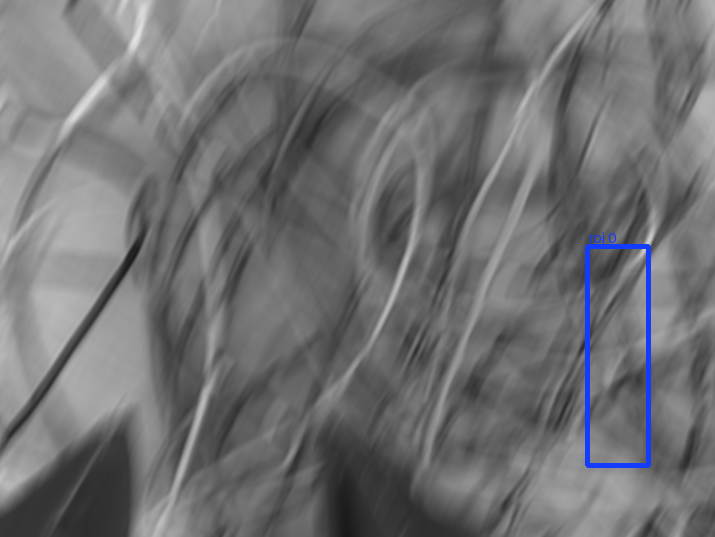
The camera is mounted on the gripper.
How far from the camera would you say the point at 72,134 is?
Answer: 0.172m
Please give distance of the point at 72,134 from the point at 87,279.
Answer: 0.029m
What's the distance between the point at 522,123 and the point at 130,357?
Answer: 0.090m
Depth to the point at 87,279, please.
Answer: 0.176m
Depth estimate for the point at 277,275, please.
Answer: 0.177m
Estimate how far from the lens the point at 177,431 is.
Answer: 0.174m
